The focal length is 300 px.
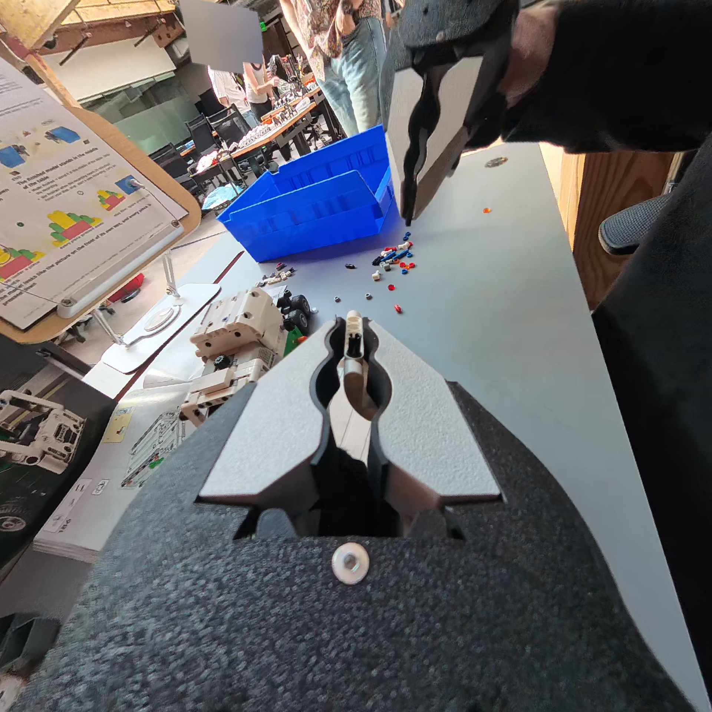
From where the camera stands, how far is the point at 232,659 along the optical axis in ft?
0.13

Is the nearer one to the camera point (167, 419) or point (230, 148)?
point (167, 419)

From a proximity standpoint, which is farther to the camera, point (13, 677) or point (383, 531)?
point (13, 677)

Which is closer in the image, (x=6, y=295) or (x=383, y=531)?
(x=383, y=531)

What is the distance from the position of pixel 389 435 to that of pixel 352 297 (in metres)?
0.33

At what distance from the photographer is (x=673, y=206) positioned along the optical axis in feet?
0.69

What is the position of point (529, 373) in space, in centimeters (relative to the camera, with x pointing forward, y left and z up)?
(23.3, -13.5, -1.4)

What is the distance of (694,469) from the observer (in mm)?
165

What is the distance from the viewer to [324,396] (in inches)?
3.93

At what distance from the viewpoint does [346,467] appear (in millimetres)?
203

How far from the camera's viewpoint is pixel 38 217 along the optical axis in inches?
15.78

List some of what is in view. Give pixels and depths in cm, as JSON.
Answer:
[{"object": "grey table", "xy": [481, 346], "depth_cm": 26.6}, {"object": "open instruction booklet", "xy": [115, 443], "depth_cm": 35.9}, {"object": "white lego beam", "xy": [355, 323], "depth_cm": 13.4}, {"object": "blue bin", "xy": [312, 208], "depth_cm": 46.9}]

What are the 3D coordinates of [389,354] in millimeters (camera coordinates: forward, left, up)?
(111, -13, 1)

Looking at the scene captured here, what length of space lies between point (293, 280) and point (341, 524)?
390 millimetres

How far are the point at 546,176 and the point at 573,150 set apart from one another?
0.14 metres

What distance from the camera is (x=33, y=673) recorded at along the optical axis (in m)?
0.22

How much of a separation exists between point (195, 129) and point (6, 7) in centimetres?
346.2

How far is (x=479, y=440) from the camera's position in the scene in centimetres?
7.7
